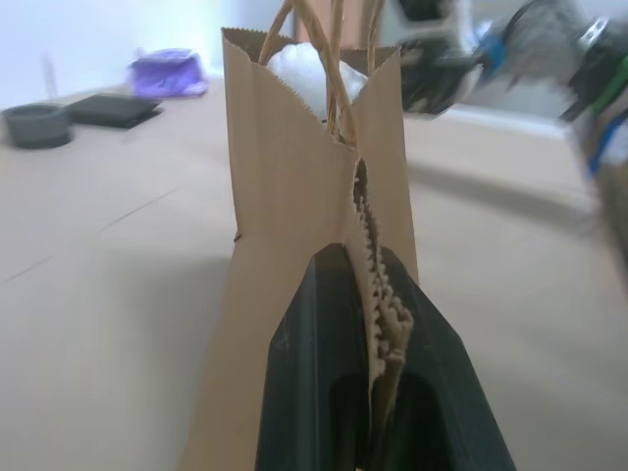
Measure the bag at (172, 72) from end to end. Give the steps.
Real span ≈ 11.8 cm
Edges: (130, 75), (203, 71)
Span in pixels = sqrt((203 - 130)^2 + (75 - 71)^2) = 73 px
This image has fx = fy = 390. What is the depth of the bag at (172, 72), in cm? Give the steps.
Depth = focal length * real span / span in pixels = 390 * 11.8 / 73 = 63.0 cm
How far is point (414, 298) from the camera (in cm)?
7.1
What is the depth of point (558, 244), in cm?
32.8
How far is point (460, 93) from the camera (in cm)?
31.1
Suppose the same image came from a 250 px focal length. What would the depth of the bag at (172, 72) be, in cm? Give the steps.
Depth = focal length * real span / span in pixels = 250 * 11.8 / 73 = 40.4 cm
